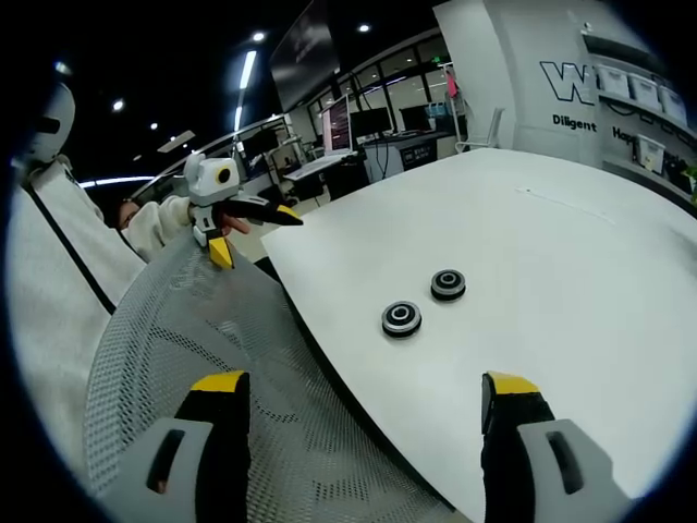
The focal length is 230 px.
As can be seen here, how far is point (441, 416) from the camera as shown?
155 mm

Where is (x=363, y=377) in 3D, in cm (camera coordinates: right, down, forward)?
(0.4, 10.9, 21.1)

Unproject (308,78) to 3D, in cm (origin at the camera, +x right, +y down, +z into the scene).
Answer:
(-19.0, -71.2, 64.0)

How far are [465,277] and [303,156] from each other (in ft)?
15.981

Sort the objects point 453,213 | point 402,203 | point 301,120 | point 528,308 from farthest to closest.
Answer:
point 301,120 → point 402,203 → point 453,213 → point 528,308

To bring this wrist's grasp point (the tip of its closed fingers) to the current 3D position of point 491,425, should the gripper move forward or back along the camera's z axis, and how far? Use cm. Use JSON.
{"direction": "back", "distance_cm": 6.3}

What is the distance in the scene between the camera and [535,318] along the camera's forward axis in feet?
0.642

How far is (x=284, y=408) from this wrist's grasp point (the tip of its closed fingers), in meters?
0.101

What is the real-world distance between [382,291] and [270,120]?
5.946 meters

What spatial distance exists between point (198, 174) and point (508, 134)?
2513mm

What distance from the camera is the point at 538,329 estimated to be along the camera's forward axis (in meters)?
0.183

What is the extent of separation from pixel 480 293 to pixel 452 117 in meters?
2.729

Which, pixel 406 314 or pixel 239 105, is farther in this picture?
pixel 239 105

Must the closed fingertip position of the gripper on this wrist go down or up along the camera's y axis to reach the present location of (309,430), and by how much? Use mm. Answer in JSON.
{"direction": "down", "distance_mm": 78}

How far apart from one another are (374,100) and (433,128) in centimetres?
237.1

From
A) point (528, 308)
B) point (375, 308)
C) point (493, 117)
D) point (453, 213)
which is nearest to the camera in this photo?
point (528, 308)

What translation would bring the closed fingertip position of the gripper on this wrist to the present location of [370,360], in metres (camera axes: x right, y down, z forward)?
(0.008, 0.034, 0.101)

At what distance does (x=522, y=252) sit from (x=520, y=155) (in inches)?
33.29

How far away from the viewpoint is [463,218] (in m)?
0.413

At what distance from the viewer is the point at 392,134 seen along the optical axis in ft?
8.787

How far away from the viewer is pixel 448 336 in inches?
8.72

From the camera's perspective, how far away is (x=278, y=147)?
341.8cm

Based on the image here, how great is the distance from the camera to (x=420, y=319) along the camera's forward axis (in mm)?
238

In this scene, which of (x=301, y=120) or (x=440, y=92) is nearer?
(x=440, y=92)

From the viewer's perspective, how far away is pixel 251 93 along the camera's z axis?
330.7cm

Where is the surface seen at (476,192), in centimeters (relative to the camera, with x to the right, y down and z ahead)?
(29.5, -18.9, 50.5)

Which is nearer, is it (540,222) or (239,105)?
(540,222)
